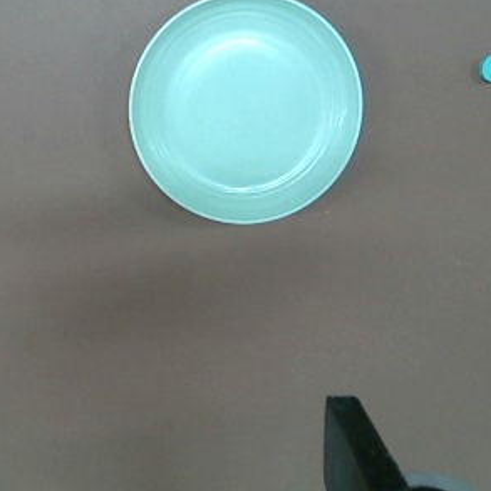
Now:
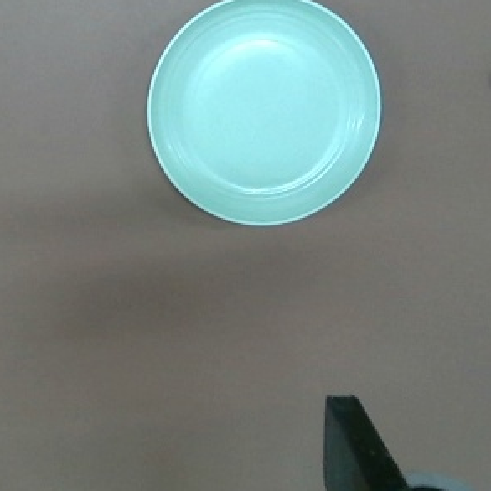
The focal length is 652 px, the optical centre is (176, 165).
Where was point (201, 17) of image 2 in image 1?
[180, 17]
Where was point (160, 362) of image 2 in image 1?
[149, 364]
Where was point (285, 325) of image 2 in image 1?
[274, 323]
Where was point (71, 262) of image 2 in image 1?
[57, 265]
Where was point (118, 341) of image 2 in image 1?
[107, 343]
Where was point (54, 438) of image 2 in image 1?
[46, 441]
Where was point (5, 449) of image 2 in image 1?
out of view
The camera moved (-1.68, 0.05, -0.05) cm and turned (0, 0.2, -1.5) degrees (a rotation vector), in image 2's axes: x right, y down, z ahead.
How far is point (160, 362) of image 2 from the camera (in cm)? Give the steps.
In image 1: (149, 364)
Lens distortion: small
Without the rotation = (149, 364) rotated by (0, -0.2, 1.5) degrees = (142, 363)
Disparity in x = 142 - 160 = -18 px
Pixels from centre = 142 - 176 = -34 px
Depth = (focal length * move right - pixels from centre * move ahead) / disparity = (652 * (-1.68) - (-34) * (-0.05)) / (-18) = (-1095.36 - 1.7) / (-18) = -1097.06 / (-18) = 60.9 cm
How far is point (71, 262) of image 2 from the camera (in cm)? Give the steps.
In image 1: (57, 265)
Lens distortion: small
Without the rotation = (57, 265) rotated by (0, -0.2, 1.5) degrees = (52, 262)
Disparity in x = 52 - 71 = -19 px
Pixels from centre = 52 - 176 = -124 px
Depth = (focal length * move right - pixels from centre * move ahead) / disparity = (652 * (-1.68) - (-124) * (-0.05)) / (-19) = (-1095.36 - 6.2) / (-19) = -1101.56 / (-19) = 58.0 cm
